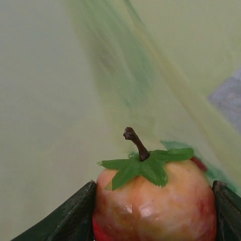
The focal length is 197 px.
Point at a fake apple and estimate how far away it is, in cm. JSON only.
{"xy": [153, 201], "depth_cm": 7.3}
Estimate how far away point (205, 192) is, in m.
0.083
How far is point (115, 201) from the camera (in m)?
0.075
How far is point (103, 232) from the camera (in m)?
0.075
